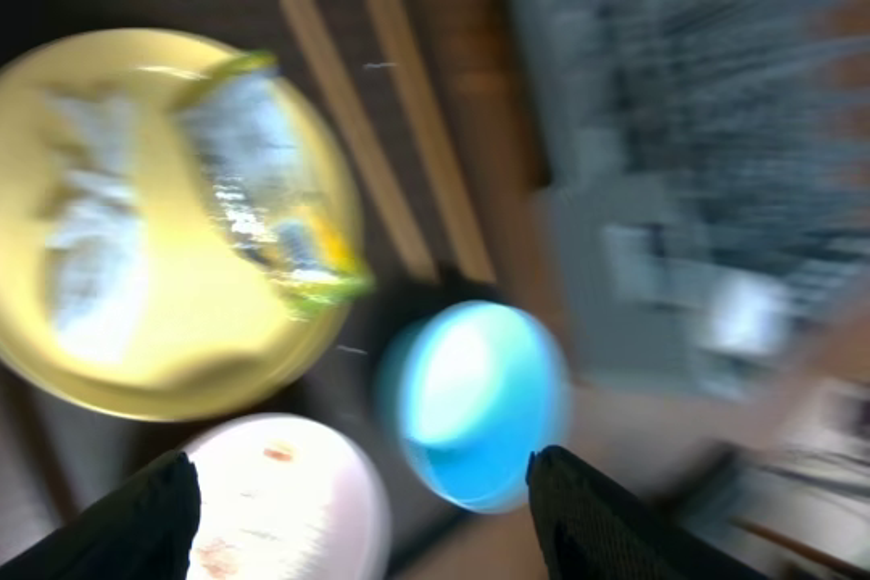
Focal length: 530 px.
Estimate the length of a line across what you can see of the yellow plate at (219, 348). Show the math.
Real span ≈ 17.7 cm
Opposite edges: (41, 49), (196, 415)
Apparent span = √((196 - 41)² + (415 - 49)²) = 397 px
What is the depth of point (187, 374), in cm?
26.5
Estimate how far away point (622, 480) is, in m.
0.45
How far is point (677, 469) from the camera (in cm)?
49.5
